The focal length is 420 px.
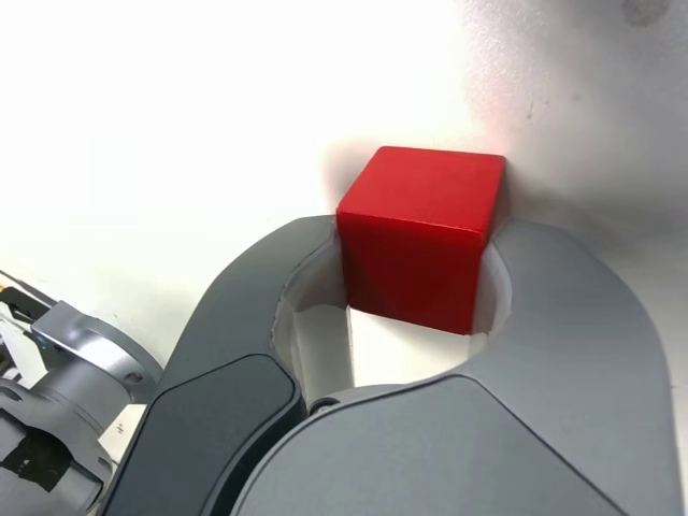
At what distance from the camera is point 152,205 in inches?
8.27

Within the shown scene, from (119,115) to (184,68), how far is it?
1.90 inches

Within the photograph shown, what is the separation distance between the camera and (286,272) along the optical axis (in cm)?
9.3

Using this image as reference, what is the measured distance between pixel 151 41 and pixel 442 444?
160 mm

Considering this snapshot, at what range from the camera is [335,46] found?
12.4cm

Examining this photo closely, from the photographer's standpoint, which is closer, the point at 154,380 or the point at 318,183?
the point at 318,183

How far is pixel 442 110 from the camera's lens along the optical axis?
12.3cm

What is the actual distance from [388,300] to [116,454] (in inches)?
27.22

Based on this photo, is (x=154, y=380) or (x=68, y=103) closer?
(x=68, y=103)

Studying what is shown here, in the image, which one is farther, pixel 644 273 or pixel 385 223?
pixel 644 273

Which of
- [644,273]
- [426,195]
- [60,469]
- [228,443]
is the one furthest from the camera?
[60,469]

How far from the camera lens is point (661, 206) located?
0.381ft

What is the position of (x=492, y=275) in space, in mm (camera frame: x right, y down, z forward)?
(33, 4, 91)

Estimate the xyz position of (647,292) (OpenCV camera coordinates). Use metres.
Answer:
(0.099, 0.011, 0.134)

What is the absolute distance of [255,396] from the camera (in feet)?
0.22

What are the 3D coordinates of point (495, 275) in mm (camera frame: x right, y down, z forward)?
(33, 4, 90)

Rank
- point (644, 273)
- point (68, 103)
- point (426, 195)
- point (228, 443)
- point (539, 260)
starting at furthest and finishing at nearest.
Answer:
point (68, 103)
point (644, 273)
point (426, 195)
point (539, 260)
point (228, 443)

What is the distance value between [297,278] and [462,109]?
0.07m

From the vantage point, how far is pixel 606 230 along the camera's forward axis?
127 mm

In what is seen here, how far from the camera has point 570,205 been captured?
4.97 inches

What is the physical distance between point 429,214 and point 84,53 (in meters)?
0.15

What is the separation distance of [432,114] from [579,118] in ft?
0.13

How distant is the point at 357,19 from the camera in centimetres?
11.6
